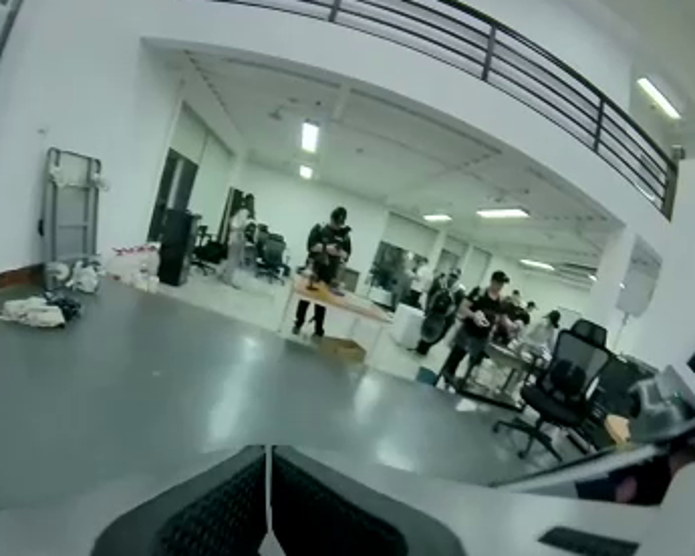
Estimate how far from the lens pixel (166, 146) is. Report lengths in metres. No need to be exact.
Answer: The scene depth at pixel (166, 146) is 3.2 m.
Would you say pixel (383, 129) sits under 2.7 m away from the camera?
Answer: No.
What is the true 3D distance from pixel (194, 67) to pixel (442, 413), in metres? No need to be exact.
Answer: Straight-line distance, pixel (194, 67) to pixel (442, 413): 4.5 m.
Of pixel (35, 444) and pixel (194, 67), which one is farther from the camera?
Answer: Between pixel (194, 67) and pixel (35, 444), the object deeper in the scene is pixel (194, 67).
